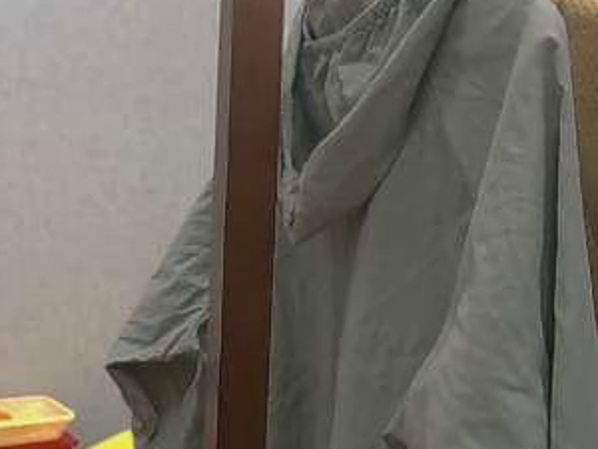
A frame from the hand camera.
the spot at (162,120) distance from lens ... 87.9 in
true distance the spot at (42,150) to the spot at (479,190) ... 71.1 in
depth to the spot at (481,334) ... 13.3 in
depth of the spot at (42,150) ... 79.4 in
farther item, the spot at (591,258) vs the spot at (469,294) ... the spot at (591,258)
